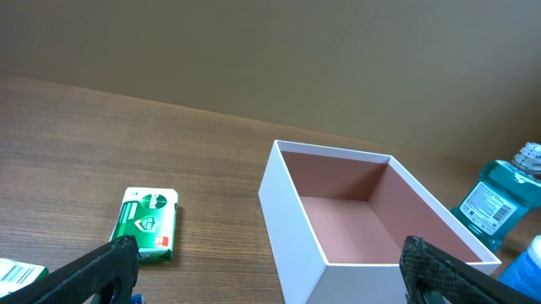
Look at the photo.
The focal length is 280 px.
the teal mouthwash bottle near 504,195 lateral side relative to the gripper ... right
the green box near 147,218 horizontal side vs hand ... left
forward gap from the jaw tips along the gripper's axis to the teal mouthwash bottle near 504,195 (centimeters) ... 25
